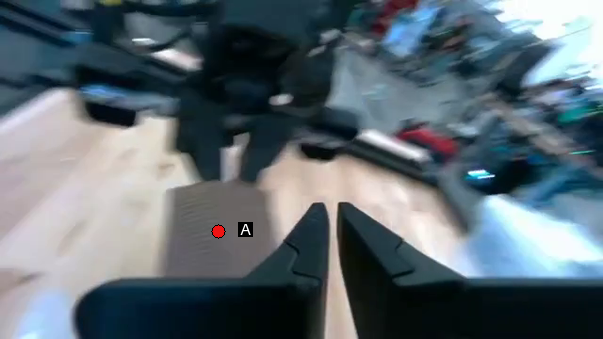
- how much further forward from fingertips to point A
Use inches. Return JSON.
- {"answer_in": 1.7}
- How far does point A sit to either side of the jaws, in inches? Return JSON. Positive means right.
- {"right_in": -2.1}
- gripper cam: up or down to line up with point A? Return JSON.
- {"answer": "down"}
